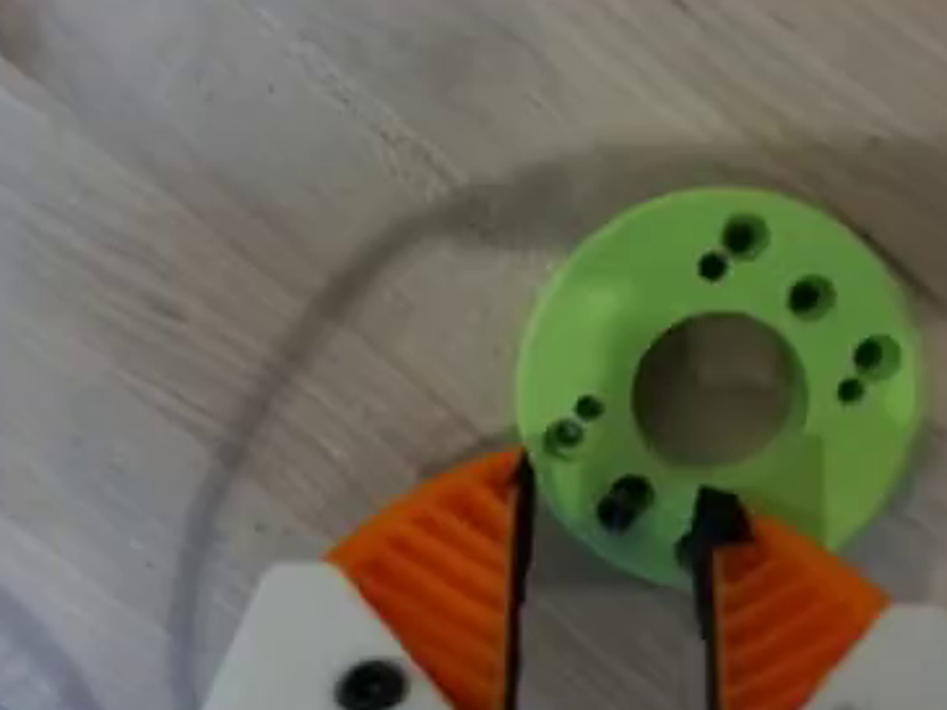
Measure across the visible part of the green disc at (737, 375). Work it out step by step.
Real span ≈ 8.7 cm
Edges: (515, 428), (915, 333)
Span in the image = √((915 - 515)² + (428 - 333)²) = 411 px
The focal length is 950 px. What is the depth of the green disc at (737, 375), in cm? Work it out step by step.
Depth = focal length · real span / span in the image = 950 · 8.7 / 411 = 20.1 cm
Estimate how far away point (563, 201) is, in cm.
21.5
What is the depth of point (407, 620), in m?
0.16
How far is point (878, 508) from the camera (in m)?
0.21
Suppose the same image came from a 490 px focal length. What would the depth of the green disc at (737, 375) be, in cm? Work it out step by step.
Depth = focal length · real span / span in the image = 490 · 8.7 / 411 = 10.4 cm
